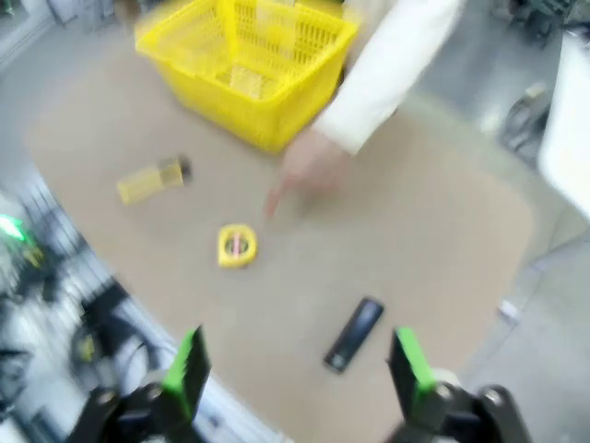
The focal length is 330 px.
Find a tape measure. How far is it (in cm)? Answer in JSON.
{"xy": [236, 240], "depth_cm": 50.4}
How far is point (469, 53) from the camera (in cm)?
202.3
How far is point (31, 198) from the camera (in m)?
0.734
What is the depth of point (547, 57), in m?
2.088
